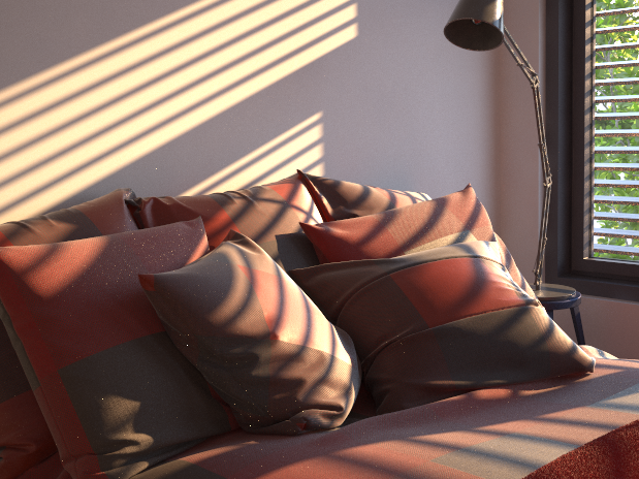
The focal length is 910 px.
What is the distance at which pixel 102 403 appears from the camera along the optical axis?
191 cm

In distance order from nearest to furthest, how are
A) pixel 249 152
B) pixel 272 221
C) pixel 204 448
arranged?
pixel 204 448 → pixel 272 221 → pixel 249 152

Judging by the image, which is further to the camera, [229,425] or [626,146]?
[626,146]

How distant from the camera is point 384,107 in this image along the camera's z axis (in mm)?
3542

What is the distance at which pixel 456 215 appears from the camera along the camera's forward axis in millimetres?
2955

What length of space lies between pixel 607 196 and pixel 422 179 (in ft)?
2.68

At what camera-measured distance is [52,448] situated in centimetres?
204

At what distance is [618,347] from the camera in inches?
149

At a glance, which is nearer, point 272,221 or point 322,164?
point 272,221

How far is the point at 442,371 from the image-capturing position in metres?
2.26

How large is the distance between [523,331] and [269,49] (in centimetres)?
136

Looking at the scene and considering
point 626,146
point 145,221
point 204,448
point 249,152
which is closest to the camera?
point 204,448

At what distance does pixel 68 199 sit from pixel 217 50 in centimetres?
72

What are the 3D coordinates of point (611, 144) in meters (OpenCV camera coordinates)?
(1.20, -0.39, 3.89)

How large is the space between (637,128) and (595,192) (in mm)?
321

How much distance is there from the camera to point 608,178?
3922 millimetres

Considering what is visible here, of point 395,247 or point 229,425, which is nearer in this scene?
point 229,425

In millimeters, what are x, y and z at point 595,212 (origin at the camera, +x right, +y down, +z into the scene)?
(1163, -115, 3984)

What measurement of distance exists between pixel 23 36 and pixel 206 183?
77 centimetres

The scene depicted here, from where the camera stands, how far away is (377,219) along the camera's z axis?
9.25 ft

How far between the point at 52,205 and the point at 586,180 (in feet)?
7.70

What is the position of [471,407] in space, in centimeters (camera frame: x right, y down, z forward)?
(36, 40, 219)

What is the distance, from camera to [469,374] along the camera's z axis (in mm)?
2273
